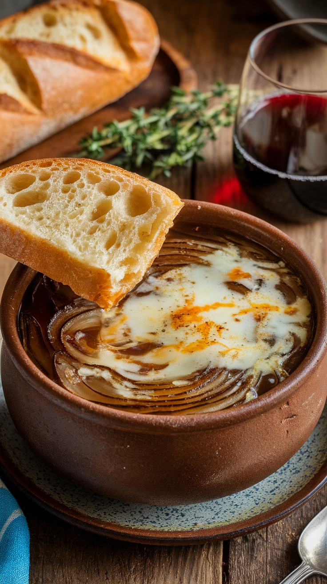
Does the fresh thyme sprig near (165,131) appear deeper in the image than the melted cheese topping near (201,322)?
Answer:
yes
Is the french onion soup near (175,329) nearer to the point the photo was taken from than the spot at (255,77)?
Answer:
yes
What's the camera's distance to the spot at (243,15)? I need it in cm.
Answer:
77.2
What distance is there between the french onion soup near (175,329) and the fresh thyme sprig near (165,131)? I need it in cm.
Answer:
22.9
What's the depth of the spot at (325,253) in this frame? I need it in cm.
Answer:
56.5
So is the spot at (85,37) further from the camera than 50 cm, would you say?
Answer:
yes
